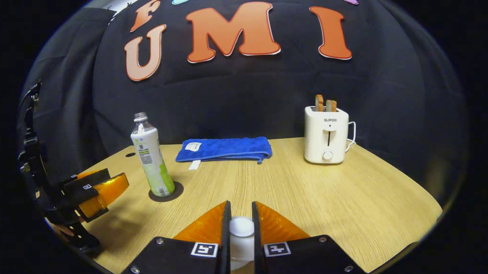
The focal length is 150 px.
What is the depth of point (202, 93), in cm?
63.4
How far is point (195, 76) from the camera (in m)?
0.602
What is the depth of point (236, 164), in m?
0.498
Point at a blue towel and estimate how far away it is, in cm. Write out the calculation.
Location: (230, 148)
Edges: (180, 150), (271, 150)
Span in the image = 271 - 180 = 91 px
Real span ≈ 35.7 cm
Depth = focal length * real span / span in the image = 150 * 35.7 / 91 = 58.8 cm
